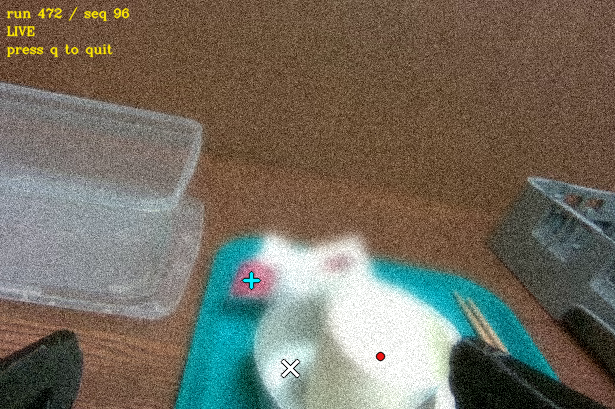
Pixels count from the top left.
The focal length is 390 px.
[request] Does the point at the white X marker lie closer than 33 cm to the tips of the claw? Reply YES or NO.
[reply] YES
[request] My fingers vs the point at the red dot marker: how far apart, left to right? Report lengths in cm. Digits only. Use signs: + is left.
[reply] -5.9
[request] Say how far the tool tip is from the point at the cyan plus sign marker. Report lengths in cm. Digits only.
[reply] 23.4
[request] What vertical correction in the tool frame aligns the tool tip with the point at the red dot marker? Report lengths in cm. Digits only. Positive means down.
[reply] 8.3
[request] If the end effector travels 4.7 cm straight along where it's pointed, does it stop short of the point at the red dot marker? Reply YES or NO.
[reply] YES
